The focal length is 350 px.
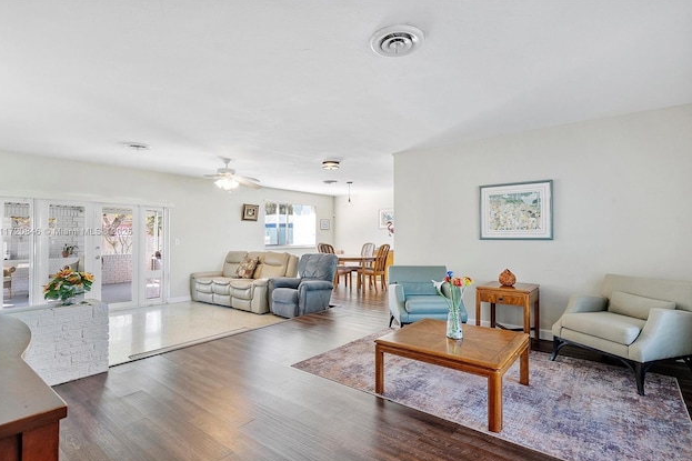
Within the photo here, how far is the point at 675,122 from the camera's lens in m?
3.36

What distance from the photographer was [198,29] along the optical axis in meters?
2.05

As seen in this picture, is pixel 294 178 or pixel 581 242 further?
pixel 294 178

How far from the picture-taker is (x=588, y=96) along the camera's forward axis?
10.2 ft

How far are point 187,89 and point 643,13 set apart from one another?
10.1 feet

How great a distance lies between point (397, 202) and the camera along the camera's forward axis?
518 centimetres

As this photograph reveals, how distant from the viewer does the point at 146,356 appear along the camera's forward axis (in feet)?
11.6

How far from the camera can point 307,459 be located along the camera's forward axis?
189cm

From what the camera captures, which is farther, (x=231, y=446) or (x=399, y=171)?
(x=399, y=171)

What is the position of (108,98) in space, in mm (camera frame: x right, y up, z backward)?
(-2050, 1139, -3019)

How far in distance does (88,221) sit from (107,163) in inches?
37.9

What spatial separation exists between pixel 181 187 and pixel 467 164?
16.8 feet

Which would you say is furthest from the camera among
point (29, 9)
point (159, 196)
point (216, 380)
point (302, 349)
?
point (159, 196)

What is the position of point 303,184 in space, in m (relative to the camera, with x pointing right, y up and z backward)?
(-0.96, 1.03, -7.93)

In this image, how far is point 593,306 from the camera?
3407 millimetres

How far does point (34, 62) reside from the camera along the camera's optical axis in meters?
2.41

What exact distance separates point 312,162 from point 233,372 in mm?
3544

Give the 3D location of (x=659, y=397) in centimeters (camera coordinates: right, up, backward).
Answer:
(232, -123, -259)

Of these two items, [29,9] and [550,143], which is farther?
[550,143]

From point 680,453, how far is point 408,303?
2384 millimetres

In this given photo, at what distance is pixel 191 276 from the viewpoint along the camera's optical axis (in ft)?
22.2

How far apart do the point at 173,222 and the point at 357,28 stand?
5630 millimetres

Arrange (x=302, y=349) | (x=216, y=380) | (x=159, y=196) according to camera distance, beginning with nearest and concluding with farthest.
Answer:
(x=216, y=380) → (x=302, y=349) → (x=159, y=196)
